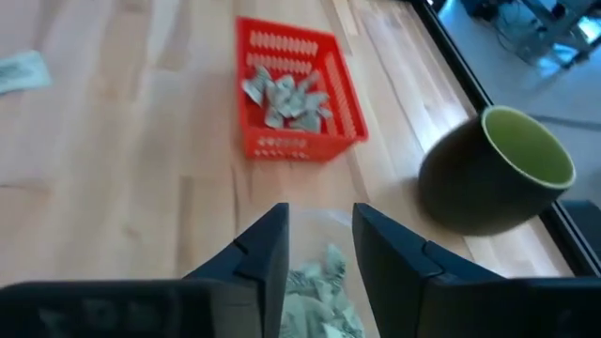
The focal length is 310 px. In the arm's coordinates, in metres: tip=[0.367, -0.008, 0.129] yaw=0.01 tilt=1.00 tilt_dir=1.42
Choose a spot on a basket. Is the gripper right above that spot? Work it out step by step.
Basket: pixel (295, 51)
Going straight down, the gripper lands at: (266, 305)
Error right in the picture ≈ 0.010 m
Error up in the picture ≈ 0.262 m
Picture right, in the arm's axes = (cos(yaw), sin(yaw)) = (cos(0.01), sin(0.01)) = (1.000, 0.010)
Picture up, in the arm's axes = (-sin(yaw), cos(yaw)) = (-0.010, 1.000)
Move = error right × picture right + error up × picture up = 0.010 × (1.000, 0.010) + 0.262 × (-0.010, 1.000) = (0.007, 0.262) m
Target = tip + move = (0.367, -0.008) + (0.007, 0.262) = (0.374, 0.254) m
Length of the move = √(0.007² + 0.262²) = 0.262 m
Lined up (within 0.02 m)? 0.262 ≥ 0.02, so no
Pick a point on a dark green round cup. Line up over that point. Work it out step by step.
Dark green round cup: pixel (498, 170)
Going straight down, the gripper lands at: (266, 305)
Error right in the picture ≈ 0.158 m
Error up in the picture ≈ 0.086 m
Picture right, in the arm's axes = (cos(yaw), sin(yaw)) = (cos(0.01), sin(0.01)) = (1.000, 0.010)
Picture up, in the arm's axes = (-sin(yaw), cos(yaw)) = (-0.010, 1.000)
Move = error right × picture right + error up × picture up = 0.158 × (1.000, 0.010) + 0.086 × (-0.010, 1.000) = (0.157, 0.088) m
Target = tip + move = (0.367, -0.008) + (0.157, 0.088) = (0.524, 0.080) m
Length of the move = √(0.157² + 0.088²) = 0.180 m
Lined up before moving (within 0.02 m)? 0.180 ≥ 0.02, so no
